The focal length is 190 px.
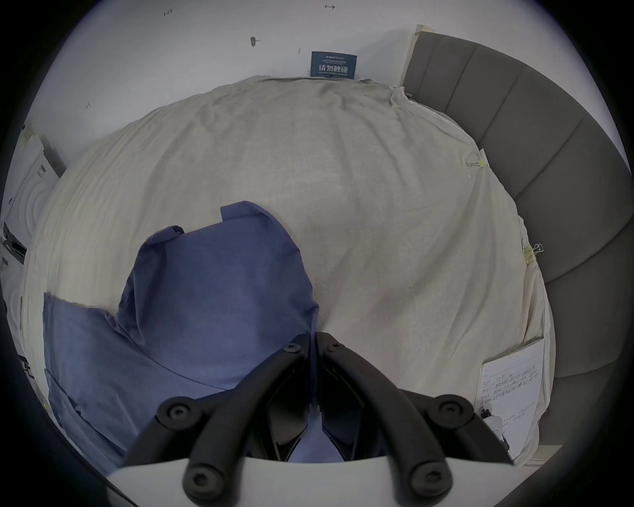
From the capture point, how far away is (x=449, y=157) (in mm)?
253

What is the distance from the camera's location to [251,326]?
0.447ft

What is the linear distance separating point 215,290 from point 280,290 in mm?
59

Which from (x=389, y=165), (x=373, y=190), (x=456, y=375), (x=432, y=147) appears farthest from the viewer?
(x=432, y=147)

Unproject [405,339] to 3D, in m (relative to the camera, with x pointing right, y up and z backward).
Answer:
(0.075, -0.073, -0.140)

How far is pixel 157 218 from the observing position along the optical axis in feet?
0.586

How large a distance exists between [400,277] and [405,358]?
74mm

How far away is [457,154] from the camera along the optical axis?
0.260m

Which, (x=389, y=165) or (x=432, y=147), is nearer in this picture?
(x=389, y=165)

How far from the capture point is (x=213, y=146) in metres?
0.240

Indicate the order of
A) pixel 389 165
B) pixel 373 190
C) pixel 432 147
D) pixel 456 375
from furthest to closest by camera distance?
pixel 432 147, pixel 389 165, pixel 373 190, pixel 456 375

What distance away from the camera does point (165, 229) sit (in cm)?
15.5

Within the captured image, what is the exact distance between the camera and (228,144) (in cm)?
24.2

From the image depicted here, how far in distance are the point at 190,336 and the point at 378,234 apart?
20.2cm

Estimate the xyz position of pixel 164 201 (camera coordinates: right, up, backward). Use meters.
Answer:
(-0.204, 0.071, -0.190)

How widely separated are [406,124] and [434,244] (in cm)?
28.5

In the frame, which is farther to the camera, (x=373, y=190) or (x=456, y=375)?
(x=373, y=190)

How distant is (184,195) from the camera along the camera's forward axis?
194 mm

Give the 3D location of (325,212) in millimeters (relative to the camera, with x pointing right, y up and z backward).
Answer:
(8, 42, -189)

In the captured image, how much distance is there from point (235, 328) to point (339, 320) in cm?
8.5

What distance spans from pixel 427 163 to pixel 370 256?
198mm

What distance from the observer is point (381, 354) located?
13.5cm

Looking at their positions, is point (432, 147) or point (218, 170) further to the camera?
point (432, 147)
